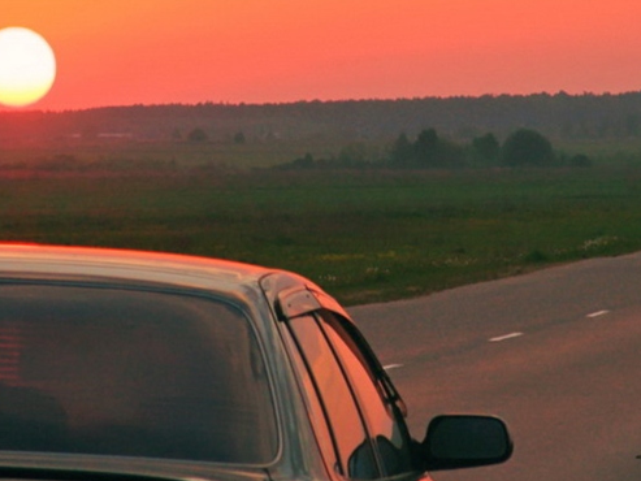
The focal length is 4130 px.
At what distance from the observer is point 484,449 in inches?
421

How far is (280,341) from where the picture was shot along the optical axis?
8.86 meters

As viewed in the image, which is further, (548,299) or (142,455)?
(548,299)

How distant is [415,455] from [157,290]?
77.4 inches

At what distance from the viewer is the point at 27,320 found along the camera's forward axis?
337 inches

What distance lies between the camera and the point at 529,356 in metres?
43.5

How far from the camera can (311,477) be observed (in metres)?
8.29

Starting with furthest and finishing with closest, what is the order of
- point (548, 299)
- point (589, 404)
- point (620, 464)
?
point (548, 299)
point (589, 404)
point (620, 464)

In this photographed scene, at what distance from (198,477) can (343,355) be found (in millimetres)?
2760

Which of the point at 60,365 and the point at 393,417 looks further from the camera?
the point at 393,417

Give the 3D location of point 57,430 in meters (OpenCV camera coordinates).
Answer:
(-0.51, 0.37, 8.08)

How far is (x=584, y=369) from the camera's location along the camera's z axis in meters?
40.7

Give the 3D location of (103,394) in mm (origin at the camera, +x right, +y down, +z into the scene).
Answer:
(-436, 309, 8299)

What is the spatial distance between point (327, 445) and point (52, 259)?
0.99 meters

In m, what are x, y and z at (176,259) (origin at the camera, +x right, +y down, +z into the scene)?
(-0.36, 0.05, 10.28)

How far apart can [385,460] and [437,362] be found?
104 feet

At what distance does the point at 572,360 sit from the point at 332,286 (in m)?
29.8

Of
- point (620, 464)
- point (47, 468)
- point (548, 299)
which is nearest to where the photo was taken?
point (47, 468)

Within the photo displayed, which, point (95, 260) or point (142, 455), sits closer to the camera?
point (142, 455)

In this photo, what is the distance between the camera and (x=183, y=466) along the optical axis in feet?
26.3

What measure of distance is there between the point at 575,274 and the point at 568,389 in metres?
41.6

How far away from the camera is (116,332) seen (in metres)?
8.61

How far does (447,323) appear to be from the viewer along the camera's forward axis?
53.4m
